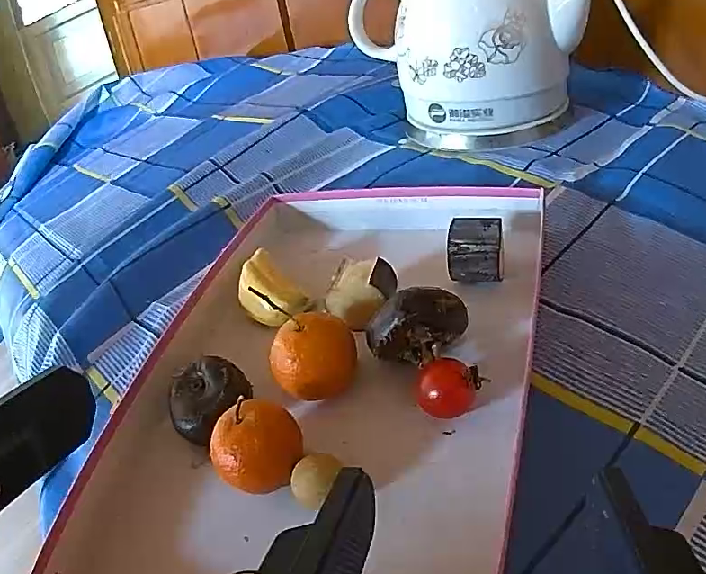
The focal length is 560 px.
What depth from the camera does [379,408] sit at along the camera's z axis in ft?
0.817

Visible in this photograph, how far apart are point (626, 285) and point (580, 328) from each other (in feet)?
0.150

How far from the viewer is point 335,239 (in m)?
0.372

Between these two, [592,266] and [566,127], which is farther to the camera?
[566,127]

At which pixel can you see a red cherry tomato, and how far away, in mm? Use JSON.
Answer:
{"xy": [444, 389], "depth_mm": 224}

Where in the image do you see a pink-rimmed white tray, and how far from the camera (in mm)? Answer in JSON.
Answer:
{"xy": [438, 542], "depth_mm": 191}

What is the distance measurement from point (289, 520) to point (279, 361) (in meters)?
0.072

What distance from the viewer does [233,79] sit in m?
0.812

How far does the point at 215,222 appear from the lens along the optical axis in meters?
0.419

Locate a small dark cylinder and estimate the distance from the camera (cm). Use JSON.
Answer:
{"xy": [476, 249], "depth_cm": 28.0}

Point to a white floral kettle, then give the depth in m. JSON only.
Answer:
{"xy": [483, 42], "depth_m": 0.388}

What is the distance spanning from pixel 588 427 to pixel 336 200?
0.738 feet

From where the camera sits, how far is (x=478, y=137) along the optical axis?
0.438 m

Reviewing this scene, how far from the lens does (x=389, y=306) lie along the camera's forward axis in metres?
0.243

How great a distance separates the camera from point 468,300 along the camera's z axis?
293 mm

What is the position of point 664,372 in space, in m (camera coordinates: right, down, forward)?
(0.145, 0.039, 0.227)

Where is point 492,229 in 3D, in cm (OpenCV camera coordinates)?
(7.2, -3.0, 28.1)

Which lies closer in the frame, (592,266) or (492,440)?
(492,440)

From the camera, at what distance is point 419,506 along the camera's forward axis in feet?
0.672

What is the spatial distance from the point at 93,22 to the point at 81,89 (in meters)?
0.517

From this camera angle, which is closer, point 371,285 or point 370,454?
point 370,454
